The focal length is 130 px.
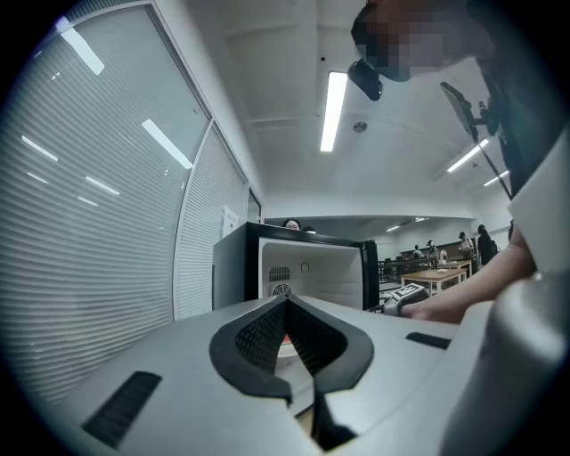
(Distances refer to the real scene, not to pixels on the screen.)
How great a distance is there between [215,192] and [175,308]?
973 mm

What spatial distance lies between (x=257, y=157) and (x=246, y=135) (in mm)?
650

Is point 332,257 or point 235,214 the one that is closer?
point 332,257

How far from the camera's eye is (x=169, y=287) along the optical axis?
1.939 feet

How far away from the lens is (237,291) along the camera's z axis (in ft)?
0.66

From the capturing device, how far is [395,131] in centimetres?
196.0

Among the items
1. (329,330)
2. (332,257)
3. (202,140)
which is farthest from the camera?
(202,140)

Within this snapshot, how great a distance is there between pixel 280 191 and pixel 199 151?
2276 mm

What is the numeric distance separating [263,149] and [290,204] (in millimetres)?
1346

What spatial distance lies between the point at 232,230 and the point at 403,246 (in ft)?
16.09

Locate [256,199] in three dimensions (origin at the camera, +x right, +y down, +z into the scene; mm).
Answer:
(-548, -599, 2510)

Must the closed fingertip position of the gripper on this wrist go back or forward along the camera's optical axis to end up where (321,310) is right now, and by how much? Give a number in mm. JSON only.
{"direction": "back", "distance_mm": 29}

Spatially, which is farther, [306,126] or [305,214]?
[305,214]

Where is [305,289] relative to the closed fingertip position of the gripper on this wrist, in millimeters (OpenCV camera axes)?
(78, 185, 409)

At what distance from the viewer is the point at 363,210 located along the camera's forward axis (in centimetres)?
284.2

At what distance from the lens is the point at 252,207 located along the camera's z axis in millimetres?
2432

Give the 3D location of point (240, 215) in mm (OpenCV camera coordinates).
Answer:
(-571, -184, 1672)

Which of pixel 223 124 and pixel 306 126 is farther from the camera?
pixel 306 126

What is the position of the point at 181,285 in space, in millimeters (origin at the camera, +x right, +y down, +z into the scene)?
(-637, 340, 679)

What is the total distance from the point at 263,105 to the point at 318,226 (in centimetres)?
310.4

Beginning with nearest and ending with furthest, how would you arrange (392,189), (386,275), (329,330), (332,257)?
(329,330) → (332,257) → (392,189) → (386,275)

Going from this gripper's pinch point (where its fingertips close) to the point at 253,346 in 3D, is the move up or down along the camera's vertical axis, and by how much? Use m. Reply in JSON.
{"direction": "down", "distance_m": 0.017}

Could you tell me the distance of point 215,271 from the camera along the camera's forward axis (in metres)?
0.39

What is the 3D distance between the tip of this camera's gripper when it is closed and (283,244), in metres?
0.13

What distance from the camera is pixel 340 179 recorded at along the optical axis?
2.99m

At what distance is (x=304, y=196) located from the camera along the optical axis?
299.1 cm

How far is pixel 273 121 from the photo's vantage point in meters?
2.00
